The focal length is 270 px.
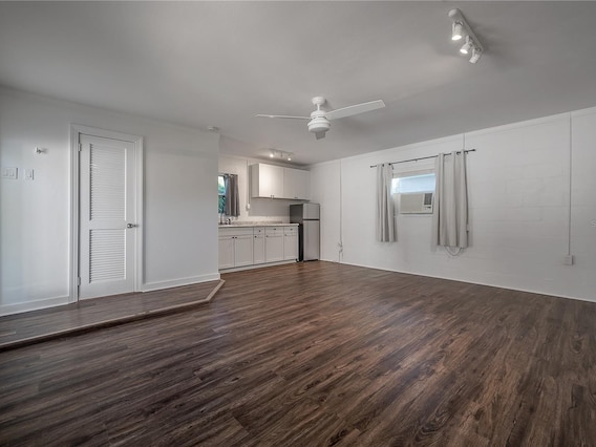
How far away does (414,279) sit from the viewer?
481 cm

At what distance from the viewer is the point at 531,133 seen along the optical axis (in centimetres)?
402

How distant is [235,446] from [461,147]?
512cm

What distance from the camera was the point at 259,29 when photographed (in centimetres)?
202

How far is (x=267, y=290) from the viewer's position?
4074mm

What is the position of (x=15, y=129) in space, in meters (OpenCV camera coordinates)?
(-3.12, -1.04, 2.94)

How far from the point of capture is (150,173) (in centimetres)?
388

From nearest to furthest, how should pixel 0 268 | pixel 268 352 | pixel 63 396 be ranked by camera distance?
pixel 63 396 → pixel 268 352 → pixel 0 268

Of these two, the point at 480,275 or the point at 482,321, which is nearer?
the point at 482,321

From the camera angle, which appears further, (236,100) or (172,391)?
(236,100)

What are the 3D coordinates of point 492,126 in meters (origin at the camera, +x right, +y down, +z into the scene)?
(3.01, -1.50, 4.28)

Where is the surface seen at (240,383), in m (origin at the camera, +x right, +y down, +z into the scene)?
(-0.38, 1.05, 1.78)

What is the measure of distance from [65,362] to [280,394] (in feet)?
5.53

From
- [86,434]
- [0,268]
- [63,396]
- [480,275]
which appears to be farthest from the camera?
[480,275]

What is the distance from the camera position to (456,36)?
1.87 meters

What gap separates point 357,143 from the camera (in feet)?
16.8

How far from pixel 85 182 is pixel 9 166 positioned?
66 cm

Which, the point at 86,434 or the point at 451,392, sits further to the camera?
the point at 451,392

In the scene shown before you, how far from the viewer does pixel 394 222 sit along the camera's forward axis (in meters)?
5.55

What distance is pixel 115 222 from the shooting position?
3.60 meters

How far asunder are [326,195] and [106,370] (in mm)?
5654

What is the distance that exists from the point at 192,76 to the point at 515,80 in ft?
10.7

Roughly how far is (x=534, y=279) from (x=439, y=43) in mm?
3692
